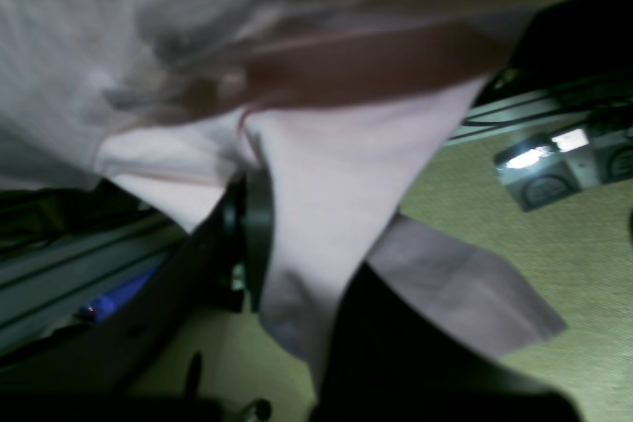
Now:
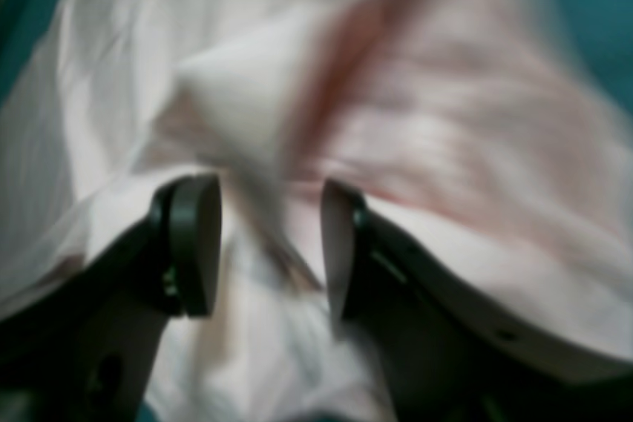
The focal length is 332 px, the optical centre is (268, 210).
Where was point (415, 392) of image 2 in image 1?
on the gripper
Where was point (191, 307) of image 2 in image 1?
on the gripper
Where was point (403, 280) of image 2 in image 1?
on the gripper
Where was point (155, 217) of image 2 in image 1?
on the gripper
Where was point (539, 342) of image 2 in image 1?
on the gripper
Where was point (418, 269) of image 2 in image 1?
on the gripper
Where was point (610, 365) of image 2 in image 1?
on the gripper
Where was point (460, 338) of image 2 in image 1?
on the gripper
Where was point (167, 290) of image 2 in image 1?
on the gripper
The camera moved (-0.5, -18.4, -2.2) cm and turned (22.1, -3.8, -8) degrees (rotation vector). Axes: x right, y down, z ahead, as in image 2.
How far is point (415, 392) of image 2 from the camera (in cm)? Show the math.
Match in image 1: it moves with the camera, so can't triangulate
Depth by eye ~ 7.1 cm
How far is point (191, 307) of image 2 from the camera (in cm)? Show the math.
Match in image 1: it moves with the camera, so can't triangulate
Depth by eye ~ 9.6 cm
